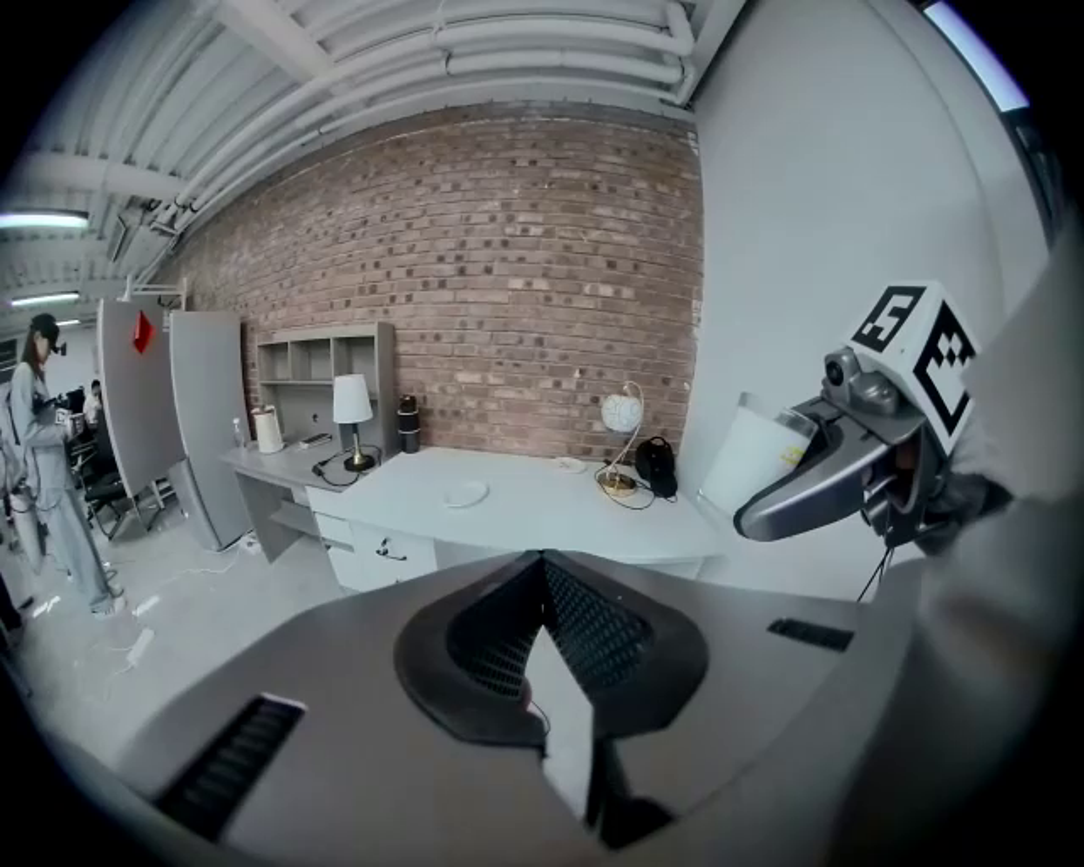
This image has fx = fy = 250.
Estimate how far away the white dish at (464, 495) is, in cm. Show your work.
Physical size ≈ 13.7 cm
Opposite edges: (444, 494), (486, 494)
Size in pixels = 486 − 444 = 42 px
Depth = focal length × physical size ÷ size in pixels = 250 × 13.7 ÷ 42 = 81.5 cm
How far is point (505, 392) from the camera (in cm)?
109.0
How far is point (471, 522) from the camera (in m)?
0.671
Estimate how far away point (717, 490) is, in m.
0.149
